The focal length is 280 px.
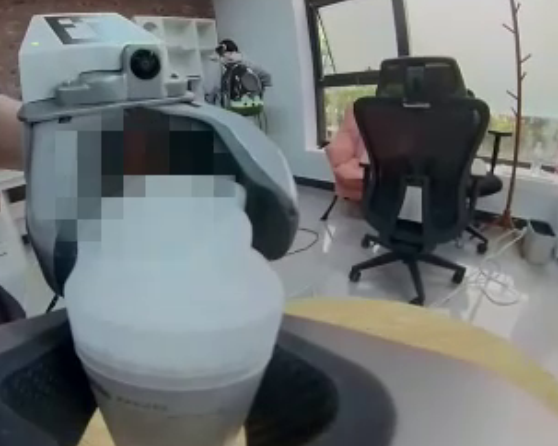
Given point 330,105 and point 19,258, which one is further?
point 330,105

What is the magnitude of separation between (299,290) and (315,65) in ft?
7.674

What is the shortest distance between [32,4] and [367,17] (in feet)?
10.383

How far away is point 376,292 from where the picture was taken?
1.610 meters

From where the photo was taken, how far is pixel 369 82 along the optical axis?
262.5cm

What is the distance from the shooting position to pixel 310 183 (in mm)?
3163

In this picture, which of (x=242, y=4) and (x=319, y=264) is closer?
(x=319, y=264)

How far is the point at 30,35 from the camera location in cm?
8.8

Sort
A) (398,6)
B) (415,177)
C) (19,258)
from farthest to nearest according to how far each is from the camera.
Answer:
(398,6) → (19,258) → (415,177)

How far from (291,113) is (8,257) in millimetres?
2990

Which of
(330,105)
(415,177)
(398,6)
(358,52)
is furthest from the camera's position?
(330,105)

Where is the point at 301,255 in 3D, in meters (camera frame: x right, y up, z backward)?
(0.149, -0.214, -1.958)

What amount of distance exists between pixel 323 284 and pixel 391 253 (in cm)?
41.3

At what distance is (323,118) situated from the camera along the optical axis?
3.056 metres

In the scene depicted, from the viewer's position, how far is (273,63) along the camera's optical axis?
2807 millimetres

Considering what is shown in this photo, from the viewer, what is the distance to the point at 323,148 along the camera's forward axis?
10.082 feet

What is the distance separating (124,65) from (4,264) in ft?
7.241

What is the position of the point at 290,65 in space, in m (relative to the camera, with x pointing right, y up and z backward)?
(0.204, 1.617, -2.720)

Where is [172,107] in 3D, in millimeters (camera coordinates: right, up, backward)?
(-54, 62, -133)

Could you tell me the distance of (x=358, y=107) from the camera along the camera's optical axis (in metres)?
1.154

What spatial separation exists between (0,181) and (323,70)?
3.202m

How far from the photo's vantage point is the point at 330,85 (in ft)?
9.356

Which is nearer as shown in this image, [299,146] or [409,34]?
[409,34]
